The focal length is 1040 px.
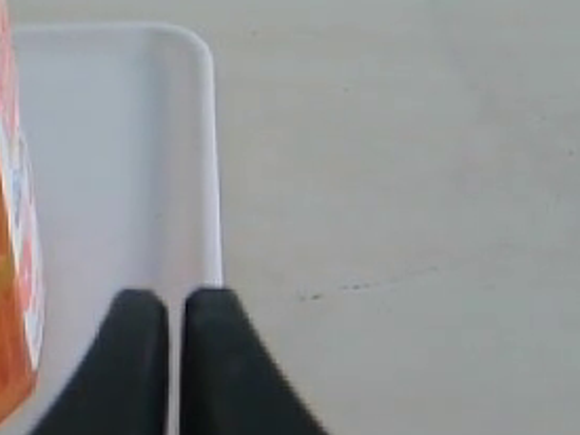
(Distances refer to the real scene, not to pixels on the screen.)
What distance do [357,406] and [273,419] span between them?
0.244 meters

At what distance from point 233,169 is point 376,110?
71 mm

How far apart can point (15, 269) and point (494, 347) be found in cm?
15.6

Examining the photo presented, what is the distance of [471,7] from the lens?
497 mm

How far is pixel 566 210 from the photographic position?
39.7cm

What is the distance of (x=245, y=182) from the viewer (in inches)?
15.80

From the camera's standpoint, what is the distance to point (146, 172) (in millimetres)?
404

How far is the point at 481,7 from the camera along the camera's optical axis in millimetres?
497

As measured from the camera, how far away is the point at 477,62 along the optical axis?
464 millimetres

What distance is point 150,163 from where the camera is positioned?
408mm

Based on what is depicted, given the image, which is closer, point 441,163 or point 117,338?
point 117,338

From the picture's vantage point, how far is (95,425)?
8.7 centimetres

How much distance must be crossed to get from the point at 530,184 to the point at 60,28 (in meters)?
0.216

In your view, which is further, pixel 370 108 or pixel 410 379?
pixel 370 108

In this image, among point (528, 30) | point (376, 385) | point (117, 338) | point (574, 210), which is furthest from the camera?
point (528, 30)

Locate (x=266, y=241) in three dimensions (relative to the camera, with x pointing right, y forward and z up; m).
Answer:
(-0.008, 0.379, -0.009)

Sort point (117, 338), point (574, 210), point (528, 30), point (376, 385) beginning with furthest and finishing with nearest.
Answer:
point (528, 30), point (574, 210), point (376, 385), point (117, 338)

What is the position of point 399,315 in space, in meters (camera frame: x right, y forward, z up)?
(0.036, 0.357, -0.032)

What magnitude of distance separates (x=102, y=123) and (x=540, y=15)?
0.214 meters

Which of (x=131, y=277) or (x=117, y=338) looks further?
(x=131, y=277)

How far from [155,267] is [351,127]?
108 mm

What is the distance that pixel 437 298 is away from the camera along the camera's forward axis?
1.192 feet

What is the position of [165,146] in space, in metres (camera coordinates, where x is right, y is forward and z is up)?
(-0.050, 0.416, 0.028)
